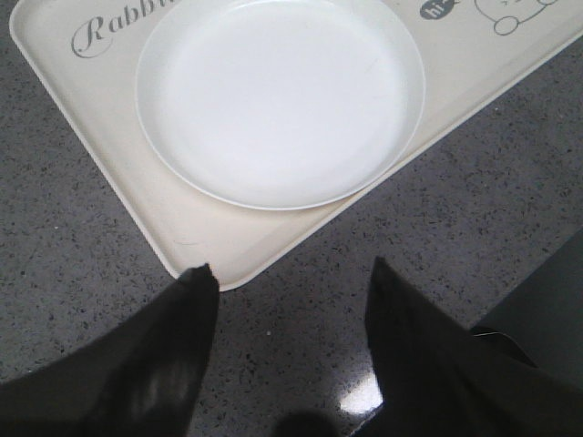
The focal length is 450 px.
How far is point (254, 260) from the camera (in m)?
0.266
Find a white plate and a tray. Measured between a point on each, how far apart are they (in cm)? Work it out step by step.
White plate: at (278, 104), depth ≈ 30.5 cm
Tray: at (82, 45), depth ≈ 32.7 cm
Offset across the image ≈ 15.0 cm
Depth offset = 32.7 - 30.5 = 2.2 cm
Distance = √(offset across the image² + depth offset²) = √(15.0² + 2.2²) = 15.2 cm
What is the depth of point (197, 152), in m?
0.291
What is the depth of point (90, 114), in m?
0.304
